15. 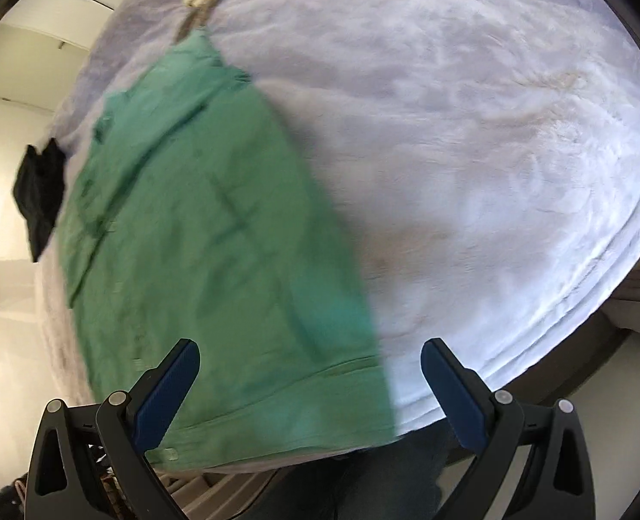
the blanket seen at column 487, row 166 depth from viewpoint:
14.6cm.
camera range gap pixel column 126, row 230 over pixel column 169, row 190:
4.8cm.
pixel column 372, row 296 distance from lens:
16.0cm.
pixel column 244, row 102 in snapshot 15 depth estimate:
20.7cm.
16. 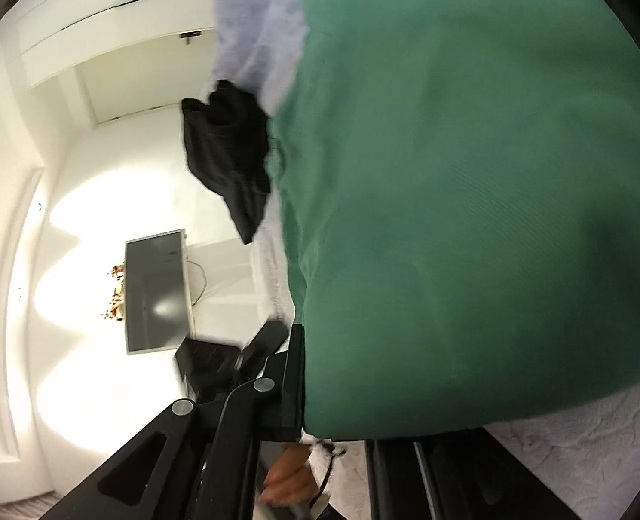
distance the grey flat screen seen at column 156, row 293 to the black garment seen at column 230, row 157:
115.4cm.
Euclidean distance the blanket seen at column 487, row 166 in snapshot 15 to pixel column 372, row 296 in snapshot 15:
11.9cm.
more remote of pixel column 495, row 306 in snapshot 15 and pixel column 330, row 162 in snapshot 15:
Pixel column 330, row 162 in snapshot 15.
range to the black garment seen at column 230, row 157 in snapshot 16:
44.0cm.
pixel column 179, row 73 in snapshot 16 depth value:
175.3cm.
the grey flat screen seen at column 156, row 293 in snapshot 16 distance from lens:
124.9cm.
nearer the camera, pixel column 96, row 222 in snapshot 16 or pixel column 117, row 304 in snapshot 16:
Pixel column 117, row 304 in snapshot 16.
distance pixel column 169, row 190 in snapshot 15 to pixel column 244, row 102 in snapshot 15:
11.7cm.
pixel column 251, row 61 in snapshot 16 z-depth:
39.2cm.
